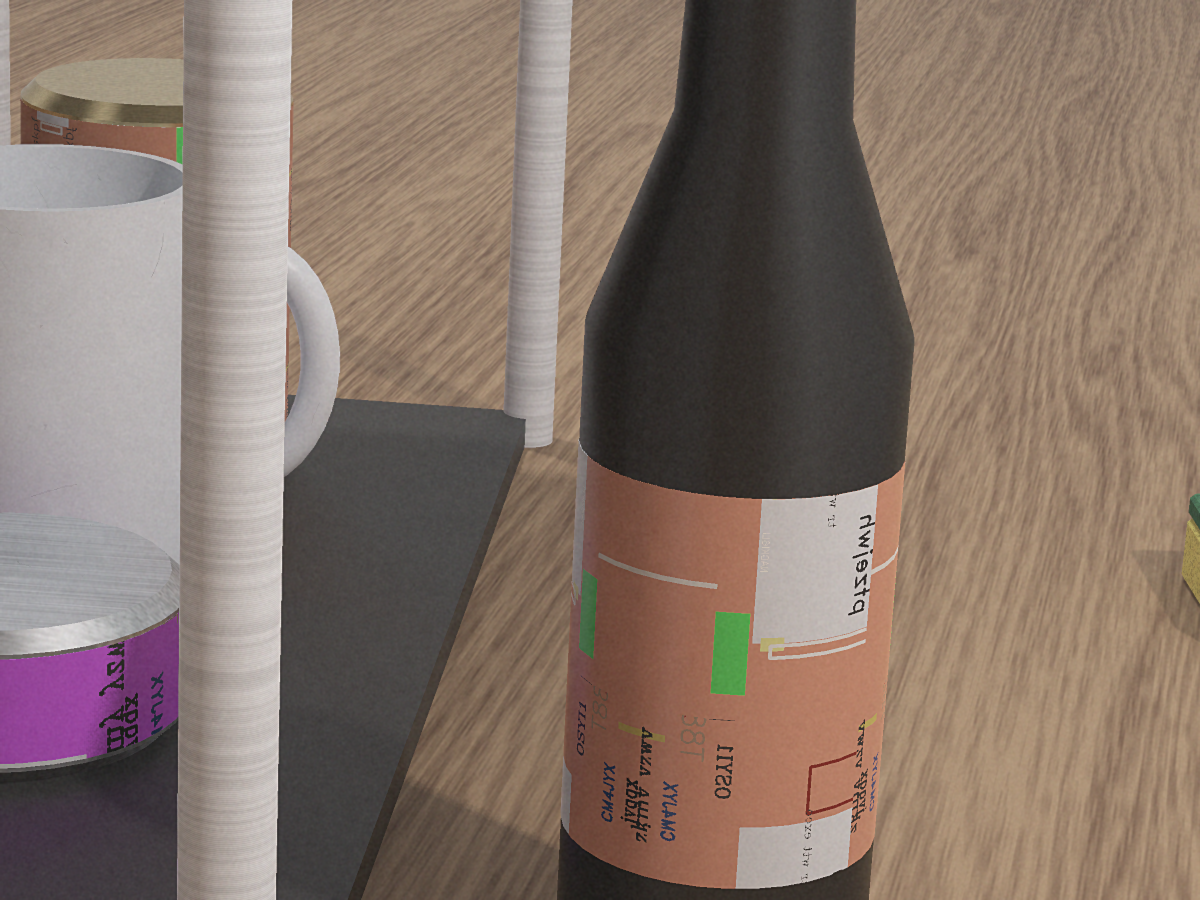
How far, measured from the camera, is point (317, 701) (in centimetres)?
72.2

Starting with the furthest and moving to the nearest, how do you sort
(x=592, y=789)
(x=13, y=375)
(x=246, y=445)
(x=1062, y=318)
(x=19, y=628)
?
(x=1062, y=318)
(x=13, y=375)
(x=19, y=628)
(x=592, y=789)
(x=246, y=445)

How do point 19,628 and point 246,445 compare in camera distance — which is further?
point 19,628

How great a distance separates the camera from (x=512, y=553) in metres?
0.85

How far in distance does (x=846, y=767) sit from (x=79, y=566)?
0.21 metres

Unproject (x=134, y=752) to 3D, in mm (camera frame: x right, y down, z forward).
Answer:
(-103, 67, 687)

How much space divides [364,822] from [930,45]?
105.1 centimetres

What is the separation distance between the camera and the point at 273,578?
1.530 ft

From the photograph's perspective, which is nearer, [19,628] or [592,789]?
[592,789]

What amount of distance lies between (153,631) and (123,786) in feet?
0.11

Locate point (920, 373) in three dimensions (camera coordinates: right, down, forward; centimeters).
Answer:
(10.8, -2.6, 104.3)

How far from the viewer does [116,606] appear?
67.7cm

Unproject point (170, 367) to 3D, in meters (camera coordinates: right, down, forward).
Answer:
(-0.107, -0.021, 0.775)

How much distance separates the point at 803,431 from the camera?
0.54 metres

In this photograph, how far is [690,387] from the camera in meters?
0.54

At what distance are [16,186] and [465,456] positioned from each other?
0.16 meters

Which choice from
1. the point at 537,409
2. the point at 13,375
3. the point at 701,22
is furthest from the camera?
the point at 537,409

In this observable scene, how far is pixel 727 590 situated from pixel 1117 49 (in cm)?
116.4

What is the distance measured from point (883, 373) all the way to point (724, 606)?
0.163ft

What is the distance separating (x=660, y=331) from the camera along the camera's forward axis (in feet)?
1.78

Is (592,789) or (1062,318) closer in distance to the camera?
(592,789)

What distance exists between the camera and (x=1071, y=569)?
0.86 m

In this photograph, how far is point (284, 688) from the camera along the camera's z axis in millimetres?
729
